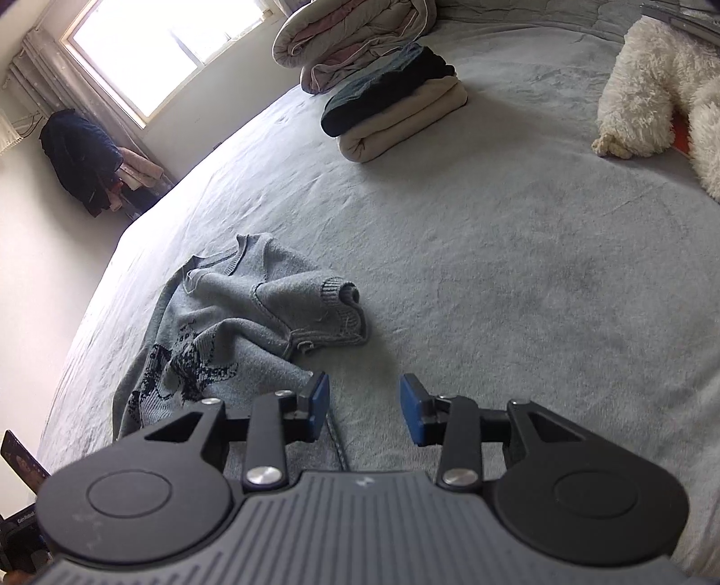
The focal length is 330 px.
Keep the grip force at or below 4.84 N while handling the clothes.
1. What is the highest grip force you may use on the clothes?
I may use at most 4.84 N of grip force.
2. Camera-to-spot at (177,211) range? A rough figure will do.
99 cm
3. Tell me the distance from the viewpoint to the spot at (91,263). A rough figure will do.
187 cm
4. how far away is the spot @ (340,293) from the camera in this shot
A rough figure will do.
23 cm
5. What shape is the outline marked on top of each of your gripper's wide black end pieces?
Round, like an oval.
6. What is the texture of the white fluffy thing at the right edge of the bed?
Curly and shaggy.
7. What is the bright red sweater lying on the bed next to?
The sweater is grey, not red.
